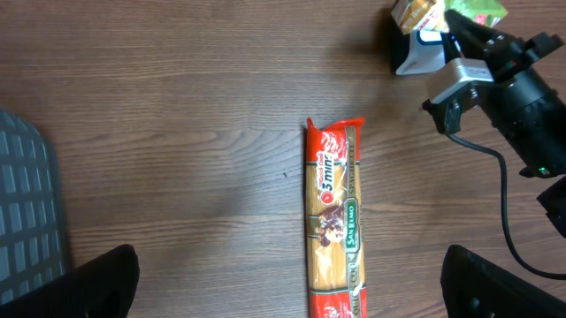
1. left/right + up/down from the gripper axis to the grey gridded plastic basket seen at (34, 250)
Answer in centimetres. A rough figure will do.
left: 25cm, then down: 13cm
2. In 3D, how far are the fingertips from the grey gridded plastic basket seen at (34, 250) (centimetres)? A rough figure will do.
32cm
